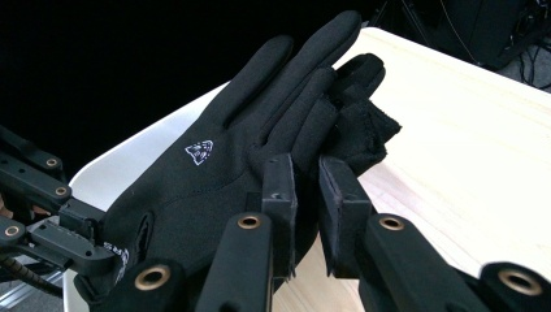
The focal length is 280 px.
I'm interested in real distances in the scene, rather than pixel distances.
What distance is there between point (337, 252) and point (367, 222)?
13 mm

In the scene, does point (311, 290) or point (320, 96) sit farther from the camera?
point (311, 290)

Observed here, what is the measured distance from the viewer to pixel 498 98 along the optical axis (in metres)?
0.36

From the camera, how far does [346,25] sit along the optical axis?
118 mm

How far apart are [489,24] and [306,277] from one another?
4.331 feet

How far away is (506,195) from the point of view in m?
0.28

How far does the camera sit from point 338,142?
3.87 inches

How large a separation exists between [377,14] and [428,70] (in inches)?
37.93

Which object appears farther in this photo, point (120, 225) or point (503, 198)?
point (503, 198)

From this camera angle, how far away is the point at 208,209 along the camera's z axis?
101mm

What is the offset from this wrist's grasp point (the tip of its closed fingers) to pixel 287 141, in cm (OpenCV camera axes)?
(-0.4, -1.2, -1.0)

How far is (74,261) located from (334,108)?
152mm

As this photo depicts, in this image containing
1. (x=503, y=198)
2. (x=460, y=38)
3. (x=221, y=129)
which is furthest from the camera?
(x=460, y=38)

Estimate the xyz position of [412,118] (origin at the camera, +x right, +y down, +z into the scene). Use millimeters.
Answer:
(180, -48, 369)

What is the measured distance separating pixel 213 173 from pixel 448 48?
1466 mm

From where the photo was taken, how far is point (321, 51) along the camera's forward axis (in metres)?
0.12

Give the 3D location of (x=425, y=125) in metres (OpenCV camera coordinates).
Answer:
(0.191, -0.039, 0.358)

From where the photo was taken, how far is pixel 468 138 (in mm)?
332

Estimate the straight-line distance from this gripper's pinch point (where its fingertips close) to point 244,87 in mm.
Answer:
48

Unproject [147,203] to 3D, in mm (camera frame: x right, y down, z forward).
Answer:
(-56, 21, 124)

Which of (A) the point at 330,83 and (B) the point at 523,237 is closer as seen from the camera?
(A) the point at 330,83

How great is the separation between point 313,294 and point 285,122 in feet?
0.73

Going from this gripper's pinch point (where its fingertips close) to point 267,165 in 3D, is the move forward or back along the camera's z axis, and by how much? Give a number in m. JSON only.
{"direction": "back", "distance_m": 0.020}

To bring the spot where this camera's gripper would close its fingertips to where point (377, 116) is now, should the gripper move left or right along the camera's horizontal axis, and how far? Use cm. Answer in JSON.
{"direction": "right", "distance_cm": 2.9}

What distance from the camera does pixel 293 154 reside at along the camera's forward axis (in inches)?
3.86

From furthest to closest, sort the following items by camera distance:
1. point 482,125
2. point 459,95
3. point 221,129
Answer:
point 459,95 > point 482,125 > point 221,129

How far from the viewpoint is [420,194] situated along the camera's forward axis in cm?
30.5
